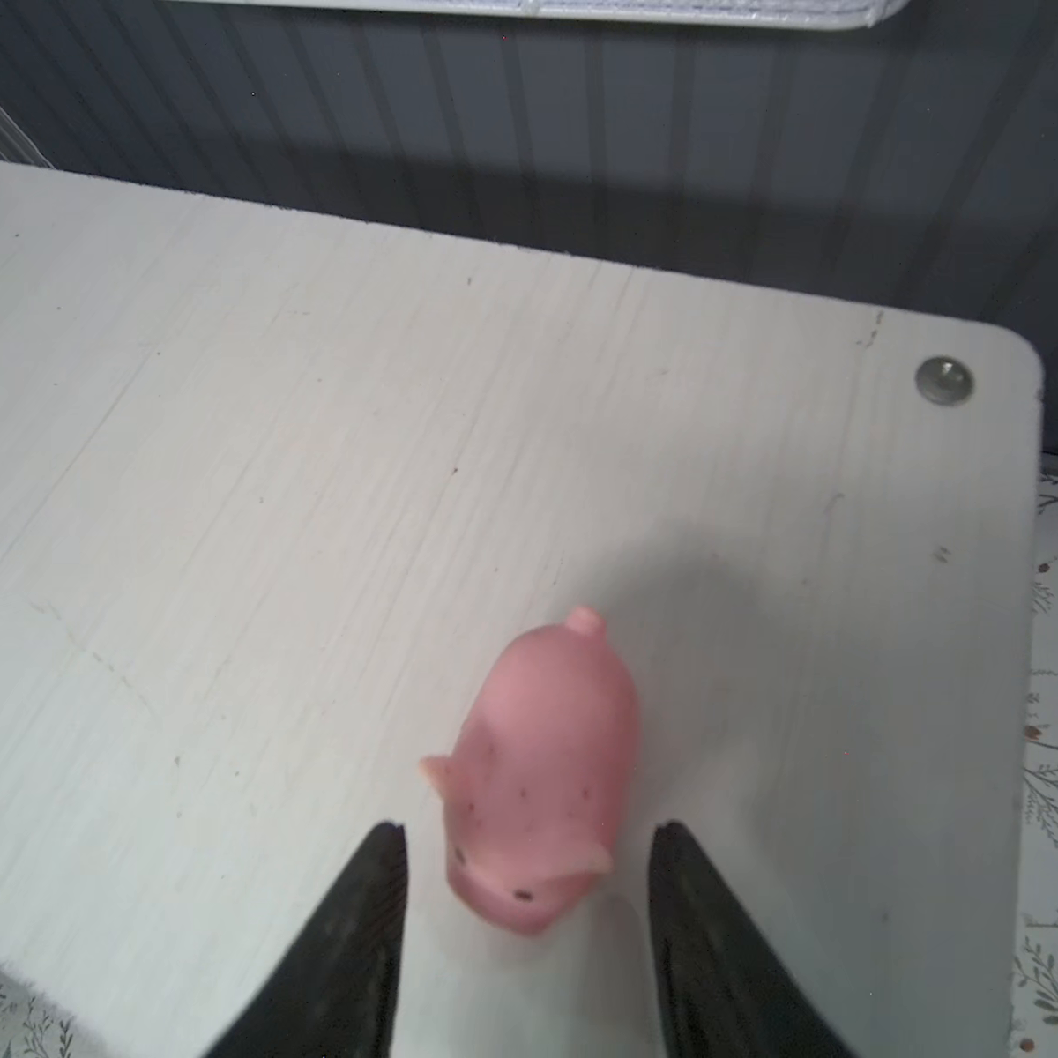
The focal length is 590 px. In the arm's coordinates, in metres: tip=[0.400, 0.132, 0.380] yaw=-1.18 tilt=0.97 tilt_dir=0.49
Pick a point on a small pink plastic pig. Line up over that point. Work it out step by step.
Small pink plastic pig: pixel (533, 777)
Where the gripper would land: (522, 854)
Error right in the picture ≈ 0.003 m
Error up in the picture ≈ 0.011 m
Picture right, in the arm's axes = (cos(yaw), sin(yaw)) = (cos(-1.18), sin(-1.18)) = (0.381, -0.925)
Picture up, in the arm's axes = (-sin(yaw), cos(yaw)) = (0.925, 0.381)
Move = error right * picture right + error up * picture up = 0.003 * (0.381, -0.925) + 0.011 * (0.925, 0.381) = (0.011, 0.001) m
New position = tip + move = (0.400, 0.132) + (0.011, 0.001) = (0.411, 0.133) m
Length of the move = sqrt(0.011^2 + 0.001^2) = 0.011 m
Already lined up (within 0.02 m)? 0.011 < 0.02, so yes
